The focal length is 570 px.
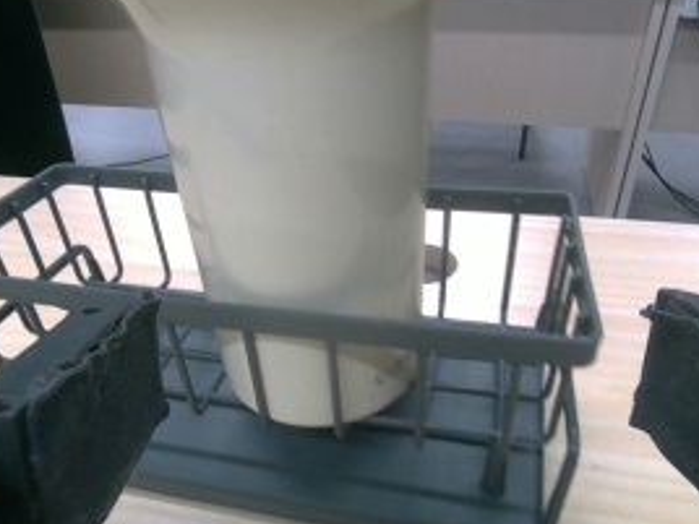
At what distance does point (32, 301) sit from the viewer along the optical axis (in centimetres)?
18.6

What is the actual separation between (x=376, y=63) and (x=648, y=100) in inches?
57.62

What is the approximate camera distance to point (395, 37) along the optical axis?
138 millimetres

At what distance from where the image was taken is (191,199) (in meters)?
0.163

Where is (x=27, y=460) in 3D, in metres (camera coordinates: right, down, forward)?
(-0.035, 0.022, 0.061)

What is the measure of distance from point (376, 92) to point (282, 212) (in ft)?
0.127

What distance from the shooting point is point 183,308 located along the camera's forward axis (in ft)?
0.563

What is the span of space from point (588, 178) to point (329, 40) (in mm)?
1893

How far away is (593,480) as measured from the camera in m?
0.227

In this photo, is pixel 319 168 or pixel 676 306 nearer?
pixel 676 306

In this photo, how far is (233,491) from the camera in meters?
0.216

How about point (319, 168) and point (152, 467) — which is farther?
point (152, 467)

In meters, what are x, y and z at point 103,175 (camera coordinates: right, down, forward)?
(-0.114, -0.040, 0.261)

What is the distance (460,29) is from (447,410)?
4.419 ft

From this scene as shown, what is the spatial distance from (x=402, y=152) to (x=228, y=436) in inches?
5.54

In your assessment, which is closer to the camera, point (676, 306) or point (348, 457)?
point (676, 306)

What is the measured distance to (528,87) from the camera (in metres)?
1.445

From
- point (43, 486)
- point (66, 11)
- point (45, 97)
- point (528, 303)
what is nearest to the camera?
point (43, 486)

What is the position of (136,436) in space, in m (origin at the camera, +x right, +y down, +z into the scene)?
(-0.033, 0.027, 0.086)

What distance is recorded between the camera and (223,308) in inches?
6.60

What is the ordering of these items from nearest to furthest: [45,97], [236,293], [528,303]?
[236,293] < [528,303] < [45,97]

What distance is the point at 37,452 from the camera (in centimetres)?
6.2

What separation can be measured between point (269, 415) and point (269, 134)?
10.4cm
